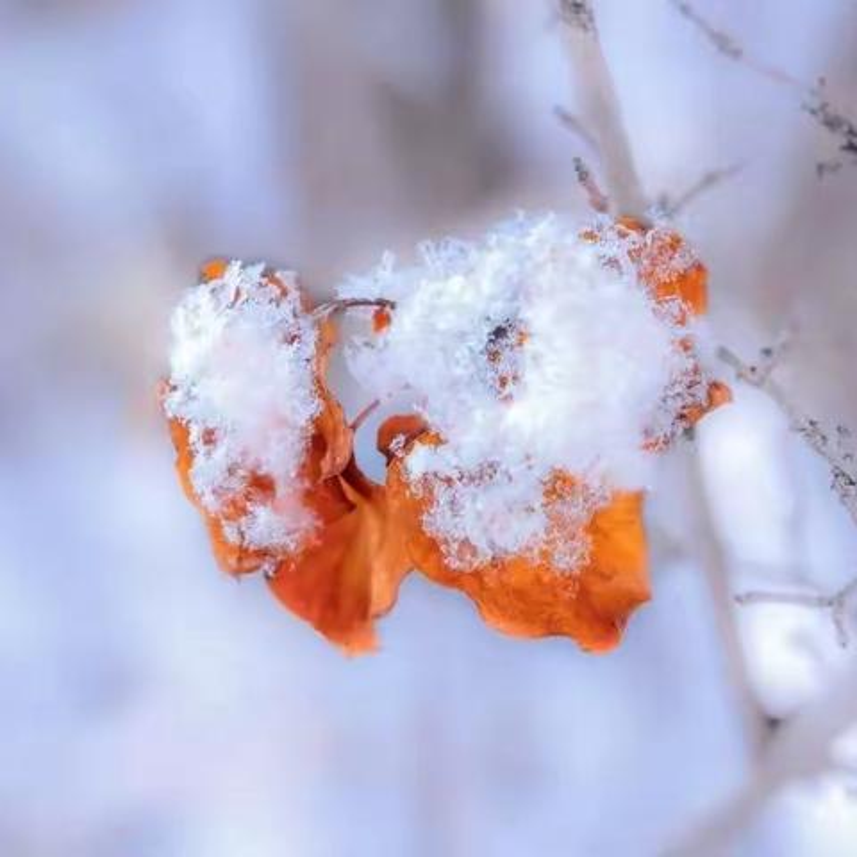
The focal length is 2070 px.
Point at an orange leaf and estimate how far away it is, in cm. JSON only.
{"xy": [536, 579], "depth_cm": 18.9}
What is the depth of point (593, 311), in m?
0.183
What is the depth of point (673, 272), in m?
0.188
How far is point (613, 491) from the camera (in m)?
0.185
